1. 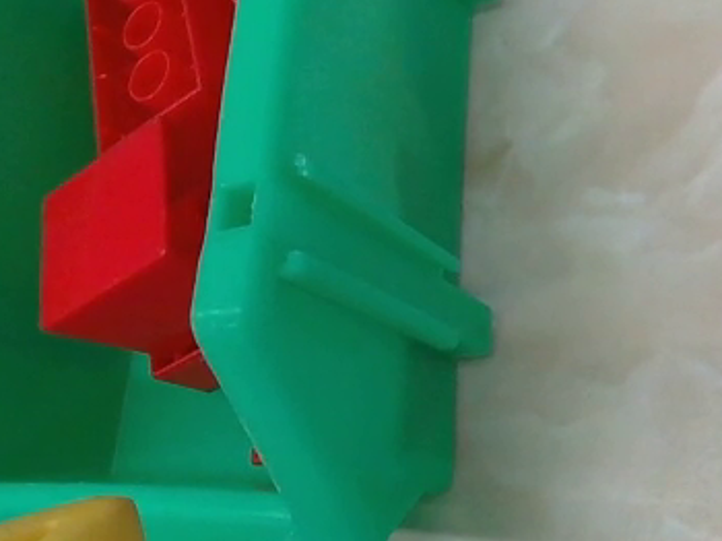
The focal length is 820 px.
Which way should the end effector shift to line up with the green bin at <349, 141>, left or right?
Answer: Left
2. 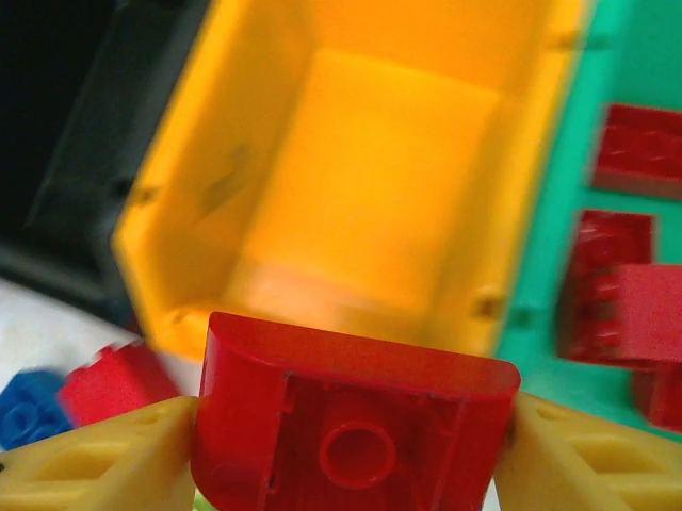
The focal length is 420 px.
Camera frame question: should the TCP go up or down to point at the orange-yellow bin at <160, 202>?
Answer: Up
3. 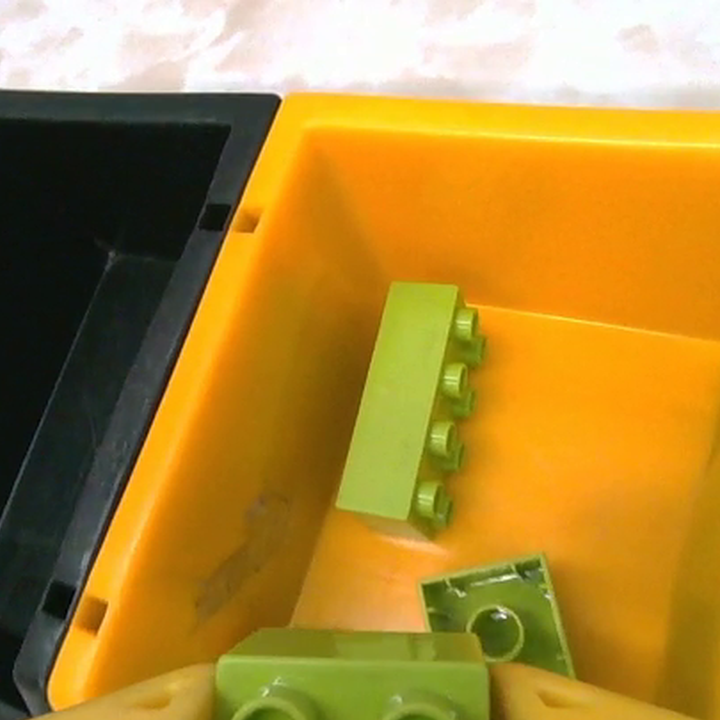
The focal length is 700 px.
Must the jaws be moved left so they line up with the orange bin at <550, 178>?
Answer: No
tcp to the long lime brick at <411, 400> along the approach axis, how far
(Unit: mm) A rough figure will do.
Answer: 95 millimetres
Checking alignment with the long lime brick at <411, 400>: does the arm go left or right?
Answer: Right
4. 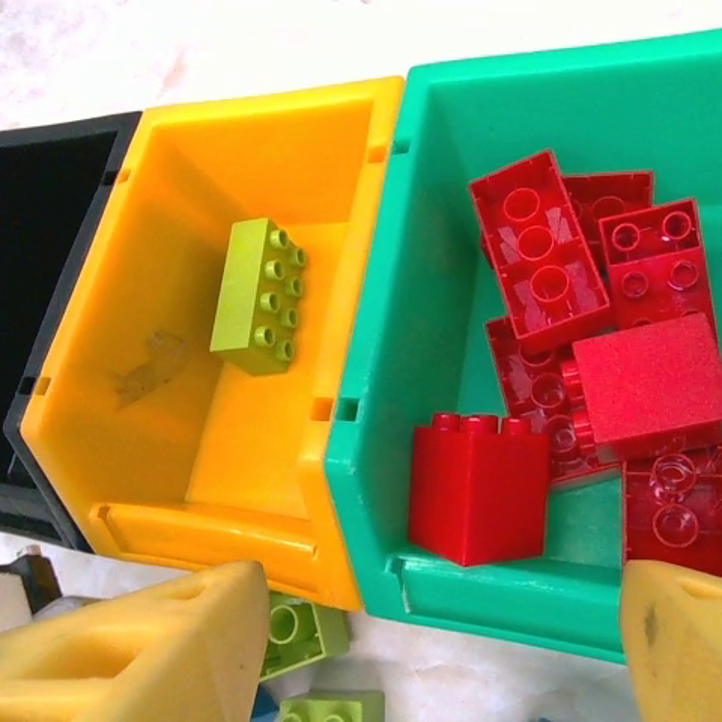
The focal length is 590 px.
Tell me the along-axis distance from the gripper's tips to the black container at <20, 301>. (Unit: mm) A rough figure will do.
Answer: 227 millimetres
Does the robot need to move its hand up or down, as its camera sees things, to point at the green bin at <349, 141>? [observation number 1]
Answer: Up
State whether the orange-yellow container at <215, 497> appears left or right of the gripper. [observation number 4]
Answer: Left
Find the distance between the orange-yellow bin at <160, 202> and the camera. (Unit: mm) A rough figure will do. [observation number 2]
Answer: 137 millimetres
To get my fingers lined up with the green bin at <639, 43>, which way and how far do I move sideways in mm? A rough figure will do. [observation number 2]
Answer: Right by 108 millimetres
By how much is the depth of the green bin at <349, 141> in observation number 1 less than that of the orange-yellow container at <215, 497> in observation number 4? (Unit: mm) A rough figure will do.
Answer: 121 millimetres
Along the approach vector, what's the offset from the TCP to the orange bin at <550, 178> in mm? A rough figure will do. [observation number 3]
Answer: 86 millimetres
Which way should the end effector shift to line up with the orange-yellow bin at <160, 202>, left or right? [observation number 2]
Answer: Left
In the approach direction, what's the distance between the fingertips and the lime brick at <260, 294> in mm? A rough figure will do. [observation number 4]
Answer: 176 millimetres
